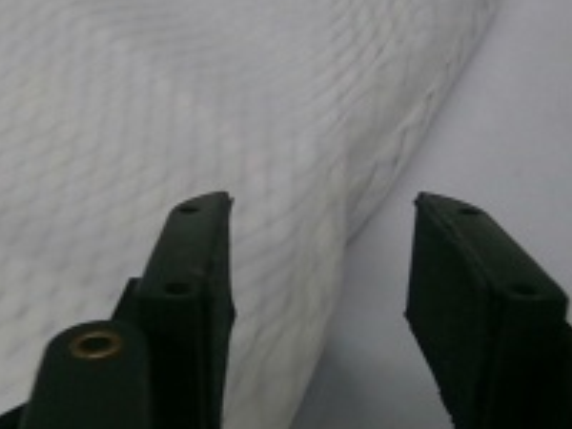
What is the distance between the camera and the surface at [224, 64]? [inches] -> Somewhere near 6.6 inches.
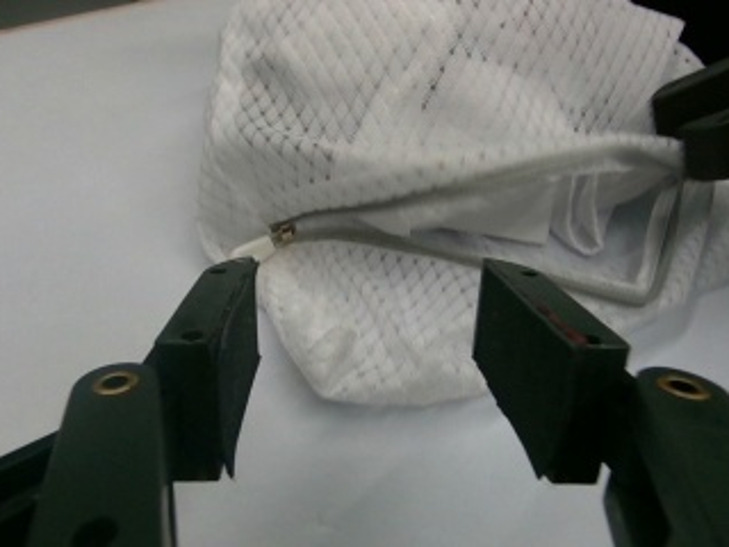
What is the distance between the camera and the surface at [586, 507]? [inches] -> Somewhere near 5.8 inches.
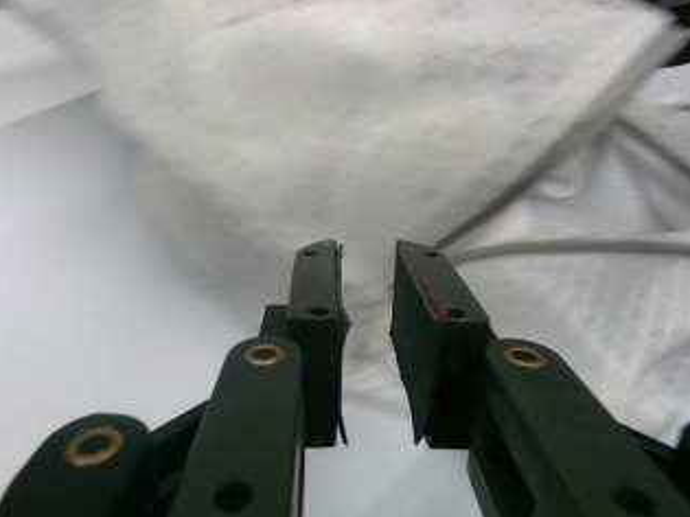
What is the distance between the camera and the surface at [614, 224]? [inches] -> Somewhere near 9.1 inches.
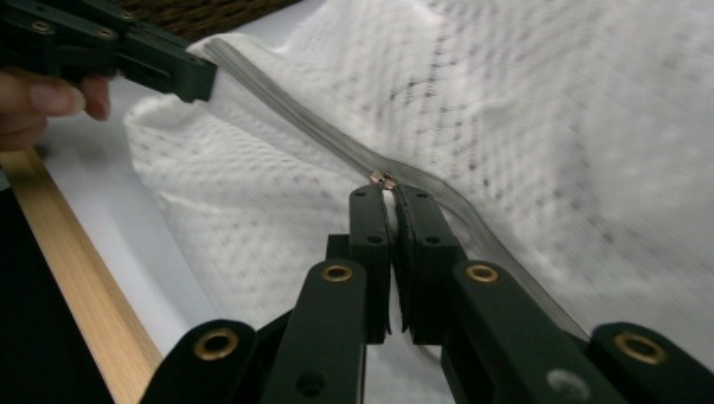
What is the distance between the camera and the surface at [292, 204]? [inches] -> Somewhere near 5.9 inches.
